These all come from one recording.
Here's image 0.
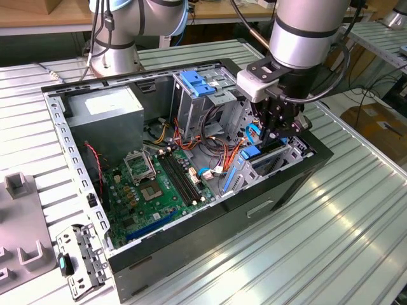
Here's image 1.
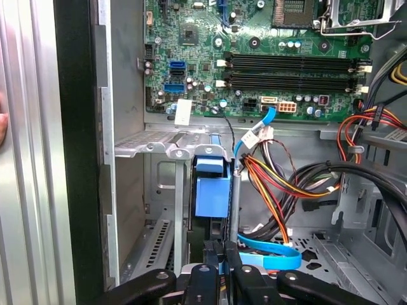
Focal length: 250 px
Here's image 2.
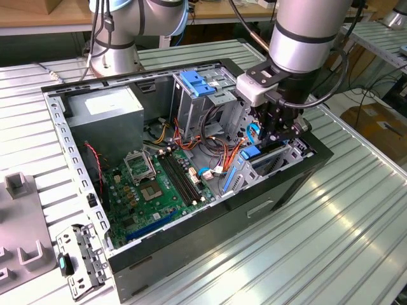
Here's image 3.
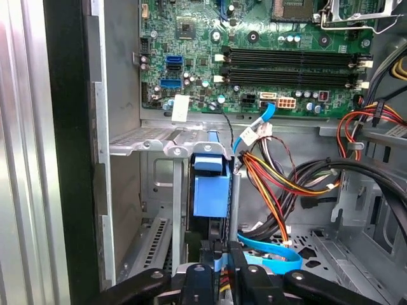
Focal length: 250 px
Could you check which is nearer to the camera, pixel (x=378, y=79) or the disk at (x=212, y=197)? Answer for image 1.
The disk at (x=212, y=197), I think.

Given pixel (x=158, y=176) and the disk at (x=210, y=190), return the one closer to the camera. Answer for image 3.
The disk at (x=210, y=190), I think.

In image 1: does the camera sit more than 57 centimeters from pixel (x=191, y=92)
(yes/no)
No

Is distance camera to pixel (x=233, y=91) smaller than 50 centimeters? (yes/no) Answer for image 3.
Yes

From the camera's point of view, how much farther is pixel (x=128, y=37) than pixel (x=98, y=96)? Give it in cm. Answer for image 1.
It's 9.6 centimeters farther away.

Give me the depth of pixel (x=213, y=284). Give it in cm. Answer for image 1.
It's about 9.6 centimeters away.

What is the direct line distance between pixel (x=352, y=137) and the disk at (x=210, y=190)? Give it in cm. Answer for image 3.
The distance is about 20.3 centimeters.

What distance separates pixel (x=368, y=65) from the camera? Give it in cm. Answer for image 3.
Estimated at 25.0 centimeters.

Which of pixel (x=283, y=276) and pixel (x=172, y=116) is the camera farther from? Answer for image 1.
That would be pixel (x=172, y=116).

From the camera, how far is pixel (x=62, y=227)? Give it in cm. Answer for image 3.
Roughly 14.6 centimeters.

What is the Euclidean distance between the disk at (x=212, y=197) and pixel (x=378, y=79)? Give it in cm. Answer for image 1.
About 23.7 centimeters, straight-line.

